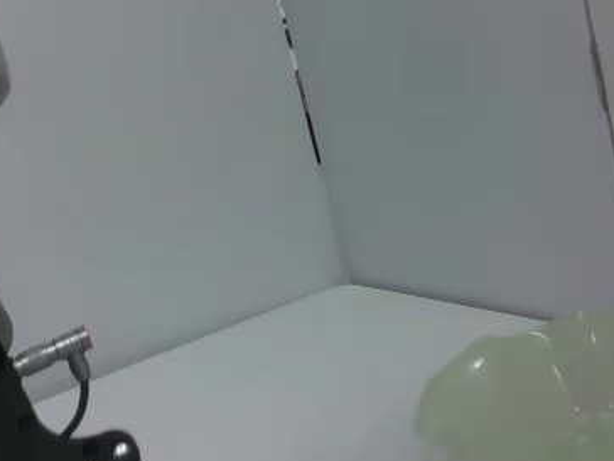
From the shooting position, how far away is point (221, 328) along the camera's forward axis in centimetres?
104.1

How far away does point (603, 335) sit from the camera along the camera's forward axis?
63.2 centimetres

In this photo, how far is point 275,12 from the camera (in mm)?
1032

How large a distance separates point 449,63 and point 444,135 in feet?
0.220

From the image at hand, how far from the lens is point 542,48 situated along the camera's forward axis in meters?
0.738

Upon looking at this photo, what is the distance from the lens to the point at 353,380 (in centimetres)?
79.8

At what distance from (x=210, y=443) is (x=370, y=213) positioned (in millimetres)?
347

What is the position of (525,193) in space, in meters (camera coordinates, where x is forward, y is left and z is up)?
(0.805, -0.171, 0.029)

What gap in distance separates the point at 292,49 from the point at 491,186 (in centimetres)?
30.1

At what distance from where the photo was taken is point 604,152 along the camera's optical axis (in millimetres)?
720

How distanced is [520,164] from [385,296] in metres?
0.260

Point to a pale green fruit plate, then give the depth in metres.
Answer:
[576, 438], 0.598 metres

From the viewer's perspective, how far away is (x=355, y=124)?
98.4cm

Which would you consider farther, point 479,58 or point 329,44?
point 329,44

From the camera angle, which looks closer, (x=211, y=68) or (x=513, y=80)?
(x=513, y=80)

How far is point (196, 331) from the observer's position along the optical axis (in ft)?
3.380

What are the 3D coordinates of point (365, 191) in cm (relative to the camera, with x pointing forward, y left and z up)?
(100.8, -5.8, 3.8)

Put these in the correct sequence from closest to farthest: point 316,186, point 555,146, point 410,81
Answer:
1. point 555,146
2. point 410,81
3. point 316,186
